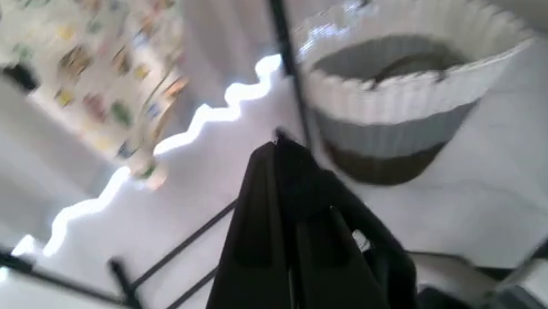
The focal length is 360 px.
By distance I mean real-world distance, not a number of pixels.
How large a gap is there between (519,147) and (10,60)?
4.258ft

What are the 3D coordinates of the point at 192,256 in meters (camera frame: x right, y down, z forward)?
(-0.257, 0.320, 1.107)

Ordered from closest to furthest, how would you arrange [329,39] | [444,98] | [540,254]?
[540,254] < [444,98] < [329,39]

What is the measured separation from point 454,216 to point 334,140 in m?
0.410

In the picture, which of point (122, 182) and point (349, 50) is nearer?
point (349, 50)

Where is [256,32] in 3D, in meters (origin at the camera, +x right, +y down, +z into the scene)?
(-0.066, -0.440, 1.323)

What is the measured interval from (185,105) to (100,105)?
2.707ft

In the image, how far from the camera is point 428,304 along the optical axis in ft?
2.375

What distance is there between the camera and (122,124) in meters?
0.533

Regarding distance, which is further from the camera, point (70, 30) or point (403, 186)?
point (403, 186)

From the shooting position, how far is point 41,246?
3.935 ft

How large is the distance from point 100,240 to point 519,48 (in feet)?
4.189

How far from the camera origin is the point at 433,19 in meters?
0.985

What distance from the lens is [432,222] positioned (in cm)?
106.3

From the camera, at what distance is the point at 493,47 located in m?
0.906

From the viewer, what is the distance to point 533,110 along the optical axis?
3.997ft

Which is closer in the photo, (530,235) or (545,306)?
(545,306)

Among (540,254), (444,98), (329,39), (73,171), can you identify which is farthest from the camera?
(73,171)

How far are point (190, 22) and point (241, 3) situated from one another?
0.683 ft

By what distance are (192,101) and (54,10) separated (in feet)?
3.064

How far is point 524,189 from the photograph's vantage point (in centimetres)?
108.6

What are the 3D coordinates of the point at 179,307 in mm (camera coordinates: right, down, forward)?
(-274, 445, 1019)

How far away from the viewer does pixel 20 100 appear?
0.974m
